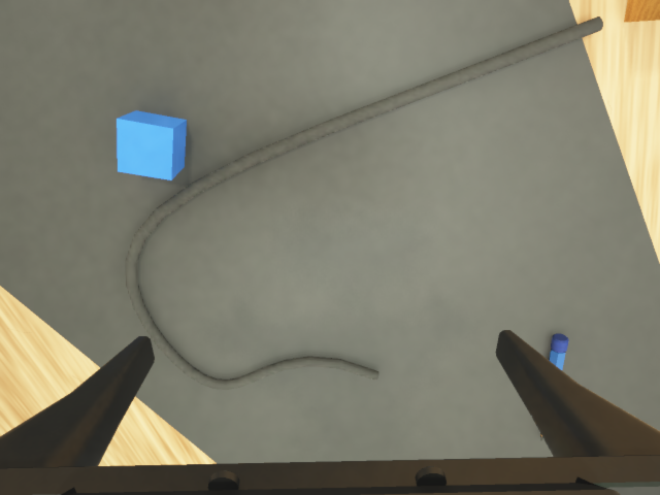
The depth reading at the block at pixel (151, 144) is 0.19 m.
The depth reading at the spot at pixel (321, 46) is 0.19 m.
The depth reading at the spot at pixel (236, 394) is 0.28 m.
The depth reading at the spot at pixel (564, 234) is 0.24 m.
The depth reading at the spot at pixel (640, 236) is 0.25 m.
